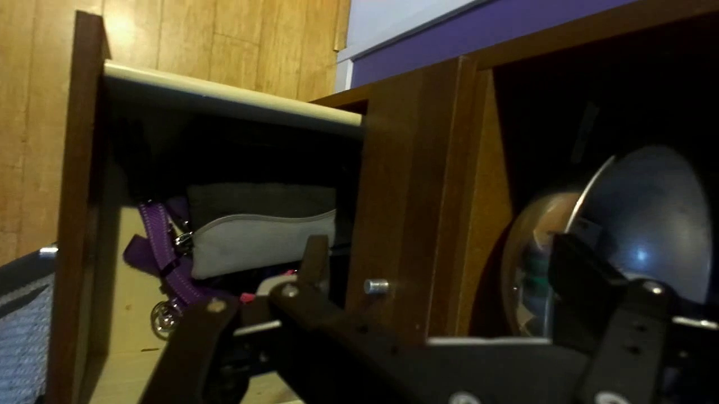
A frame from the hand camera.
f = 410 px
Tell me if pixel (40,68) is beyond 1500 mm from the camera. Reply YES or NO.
NO

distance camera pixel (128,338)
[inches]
18.3 in

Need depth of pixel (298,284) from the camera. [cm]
11.9 cm

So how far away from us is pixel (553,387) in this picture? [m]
0.082 m

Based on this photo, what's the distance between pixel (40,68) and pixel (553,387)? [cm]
131.1 cm

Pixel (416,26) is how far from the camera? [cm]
98.2 cm

